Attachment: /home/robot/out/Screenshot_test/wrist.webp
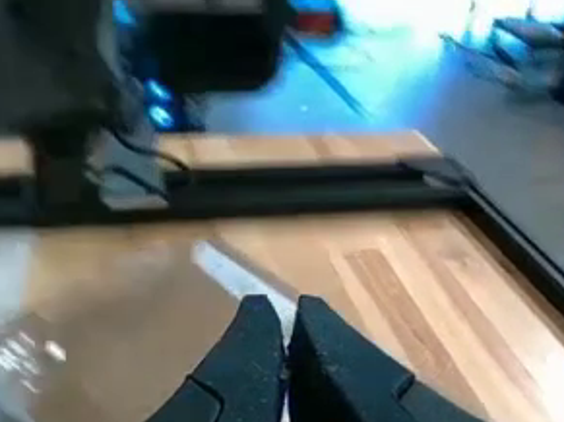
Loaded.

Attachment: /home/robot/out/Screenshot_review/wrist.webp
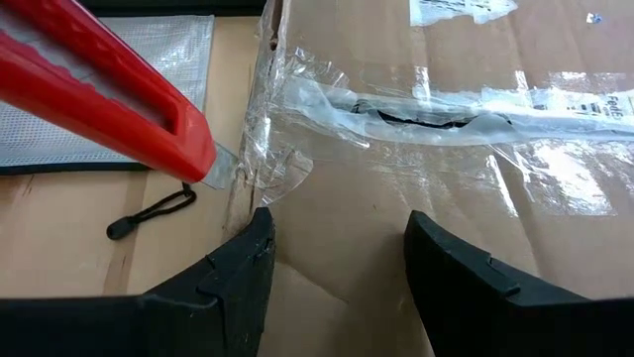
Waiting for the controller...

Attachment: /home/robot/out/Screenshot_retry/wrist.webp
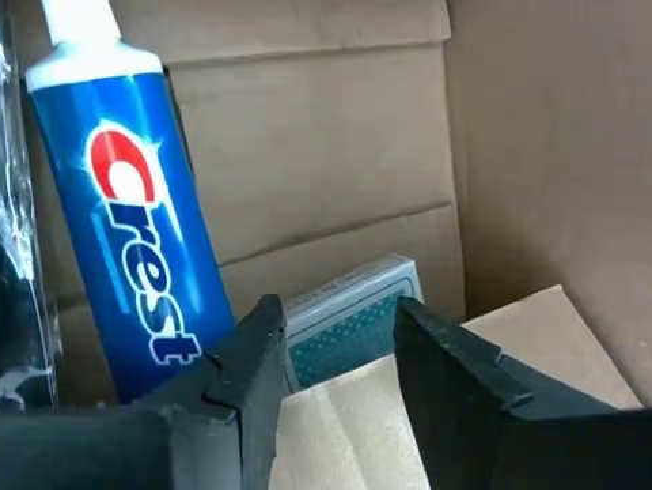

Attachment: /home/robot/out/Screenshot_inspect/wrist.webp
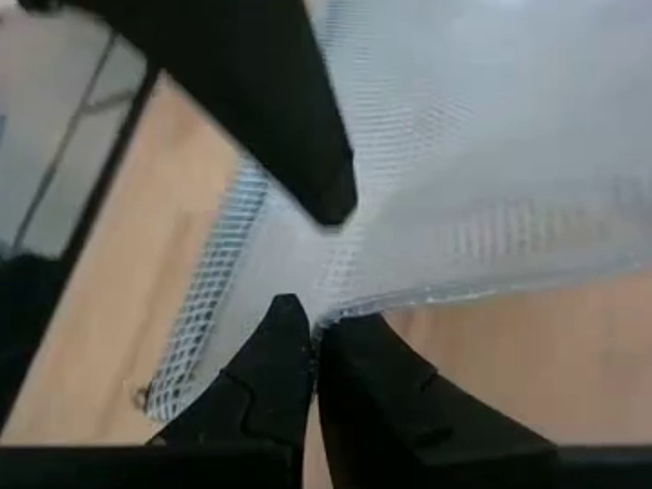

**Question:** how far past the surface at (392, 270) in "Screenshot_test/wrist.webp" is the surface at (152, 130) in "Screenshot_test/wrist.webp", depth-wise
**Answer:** ~9.2 centimeters.

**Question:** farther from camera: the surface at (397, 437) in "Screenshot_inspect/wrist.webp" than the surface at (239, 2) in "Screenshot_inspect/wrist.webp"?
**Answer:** No.

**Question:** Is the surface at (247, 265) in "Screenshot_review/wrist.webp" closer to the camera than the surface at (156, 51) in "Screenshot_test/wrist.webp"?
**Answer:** Yes.

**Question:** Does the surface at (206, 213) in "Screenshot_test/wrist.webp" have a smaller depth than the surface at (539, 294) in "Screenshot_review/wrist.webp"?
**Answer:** No.

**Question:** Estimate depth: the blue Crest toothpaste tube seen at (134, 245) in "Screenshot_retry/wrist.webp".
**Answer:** ~11.6 centimeters.

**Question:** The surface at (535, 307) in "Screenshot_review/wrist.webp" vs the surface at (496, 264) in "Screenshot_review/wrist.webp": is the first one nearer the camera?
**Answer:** Yes.

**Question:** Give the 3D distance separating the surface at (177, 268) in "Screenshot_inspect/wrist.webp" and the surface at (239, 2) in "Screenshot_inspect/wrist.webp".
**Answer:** ~18.0 centimeters.

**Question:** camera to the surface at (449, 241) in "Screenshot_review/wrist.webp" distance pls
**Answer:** ~8.3 centimeters.

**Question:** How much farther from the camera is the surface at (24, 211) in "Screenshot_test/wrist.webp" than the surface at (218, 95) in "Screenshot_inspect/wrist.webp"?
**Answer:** 41.3 centimeters.

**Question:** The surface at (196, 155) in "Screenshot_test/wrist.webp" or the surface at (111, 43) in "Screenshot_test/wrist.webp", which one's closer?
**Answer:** The surface at (111, 43) in "Screenshot_test/wrist.webp".

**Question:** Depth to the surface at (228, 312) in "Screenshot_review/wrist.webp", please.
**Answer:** ~6.1 centimeters.

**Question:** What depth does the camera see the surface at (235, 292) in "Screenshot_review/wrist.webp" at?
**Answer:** ~6.5 centimeters.

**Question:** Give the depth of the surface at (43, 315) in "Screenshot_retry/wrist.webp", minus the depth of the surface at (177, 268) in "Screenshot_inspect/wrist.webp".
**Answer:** -14.6 centimeters.

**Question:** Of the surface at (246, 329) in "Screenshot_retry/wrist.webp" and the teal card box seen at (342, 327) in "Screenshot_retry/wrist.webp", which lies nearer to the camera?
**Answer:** The surface at (246, 329) in "Screenshot_retry/wrist.webp".

